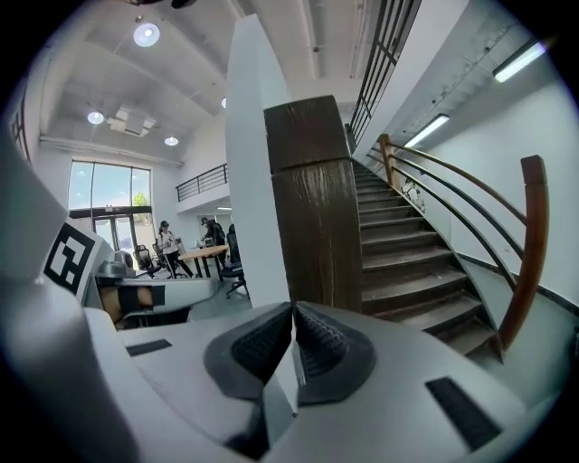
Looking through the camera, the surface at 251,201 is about 9.1 inches away.
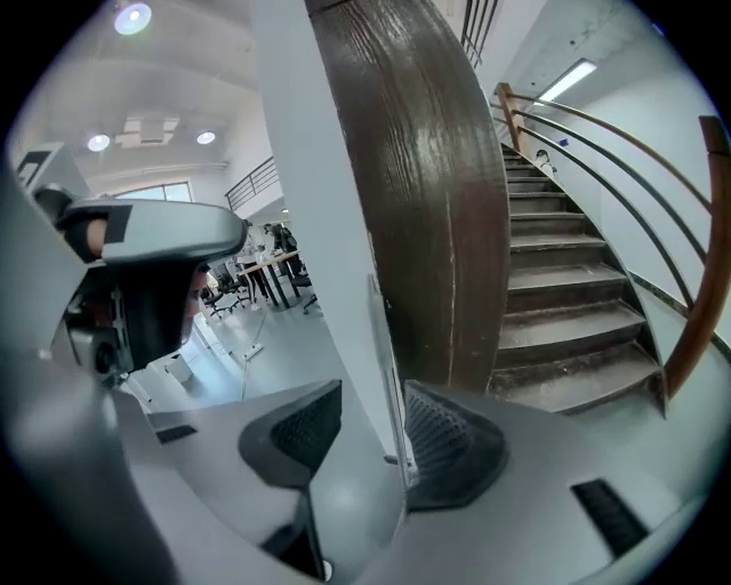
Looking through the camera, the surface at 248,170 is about 180.8 inches away.
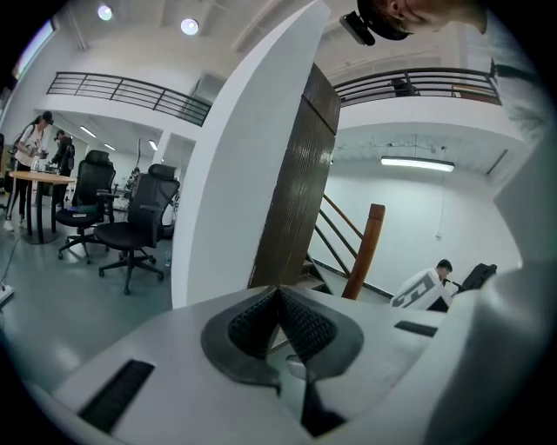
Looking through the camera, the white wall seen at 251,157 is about 6.7 inches away.
